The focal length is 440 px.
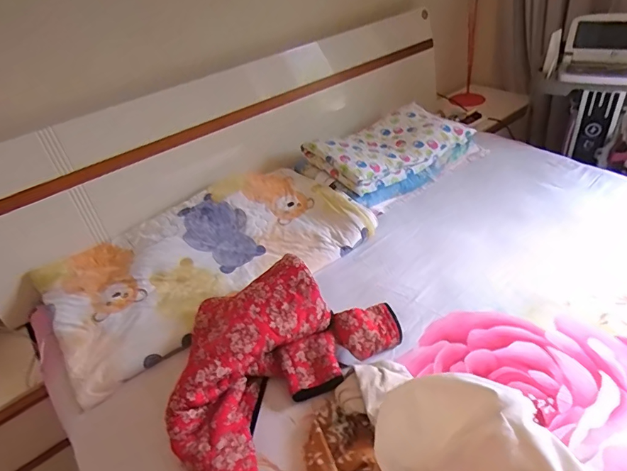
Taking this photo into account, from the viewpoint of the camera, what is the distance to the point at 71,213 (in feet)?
4.18

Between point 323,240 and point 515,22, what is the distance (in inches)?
61.84

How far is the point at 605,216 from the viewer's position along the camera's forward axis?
133.6 centimetres

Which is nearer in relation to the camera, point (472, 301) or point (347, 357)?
point (347, 357)

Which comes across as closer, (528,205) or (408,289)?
(408,289)

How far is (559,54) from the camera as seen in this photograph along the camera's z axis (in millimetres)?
1756

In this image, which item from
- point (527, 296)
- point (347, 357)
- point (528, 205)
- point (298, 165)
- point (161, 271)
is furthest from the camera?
point (298, 165)

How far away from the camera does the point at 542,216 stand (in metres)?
1.38

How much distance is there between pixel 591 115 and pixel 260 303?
1584 millimetres

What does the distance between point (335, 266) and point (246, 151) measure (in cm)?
68.3

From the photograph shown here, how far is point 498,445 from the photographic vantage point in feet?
0.91

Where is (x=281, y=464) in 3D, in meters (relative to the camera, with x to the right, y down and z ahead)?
(-0.062, 0.438, 0.834)

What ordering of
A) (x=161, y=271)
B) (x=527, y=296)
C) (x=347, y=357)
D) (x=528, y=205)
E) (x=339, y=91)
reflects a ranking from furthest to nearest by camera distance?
1. (x=339, y=91)
2. (x=528, y=205)
3. (x=161, y=271)
4. (x=527, y=296)
5. (x=347, y=357)

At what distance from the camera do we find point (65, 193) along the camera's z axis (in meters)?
1.23

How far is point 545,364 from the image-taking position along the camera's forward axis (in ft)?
3.07

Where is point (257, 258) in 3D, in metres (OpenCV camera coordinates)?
(-0.167, 0.068, 1.291)

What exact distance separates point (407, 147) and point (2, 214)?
1261mm

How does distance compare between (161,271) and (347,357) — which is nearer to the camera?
(347,357)

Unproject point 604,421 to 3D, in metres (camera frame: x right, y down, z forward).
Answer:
(0.554, 0.354, 0.829)

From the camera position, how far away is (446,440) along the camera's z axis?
299mm

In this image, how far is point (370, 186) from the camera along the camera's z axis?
142.1 centimetres

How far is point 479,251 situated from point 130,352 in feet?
3.21

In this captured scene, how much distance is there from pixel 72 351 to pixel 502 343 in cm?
103.9
